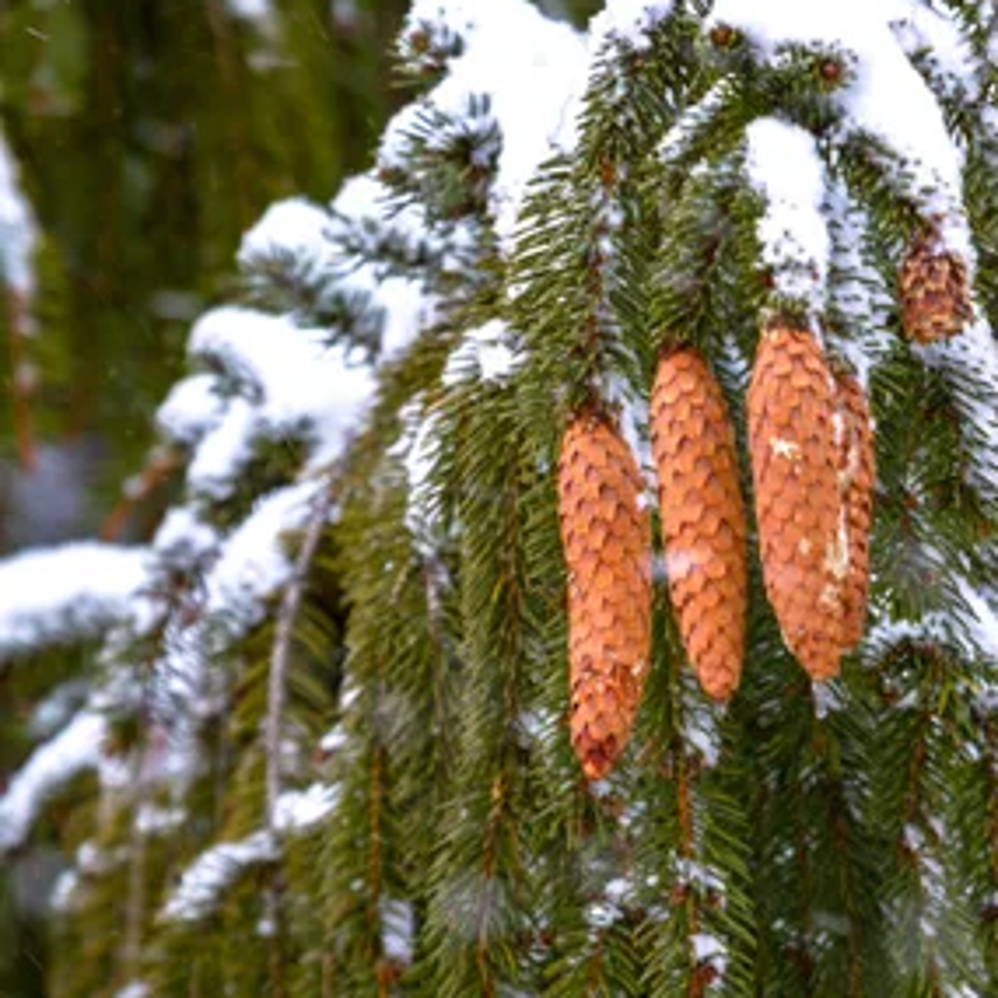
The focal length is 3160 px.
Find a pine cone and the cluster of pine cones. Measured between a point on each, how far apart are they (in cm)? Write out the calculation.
Pine cone: at (604, 590), depth ≈ 108.2 cm
Cluster of pine cones: at (716, 516), depth ≈ 107.8 cm
Gap across the image ≈ 4.6 cm
Depth gap = 108.2 - 107.8 = 0.4 cm
Distance = √(gap across the image² + depth gap²) = √(4.6² + 0.4²) = 4.6 cm
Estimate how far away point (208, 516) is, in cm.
156.4
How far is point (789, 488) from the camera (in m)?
1.043
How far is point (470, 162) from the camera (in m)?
1.332
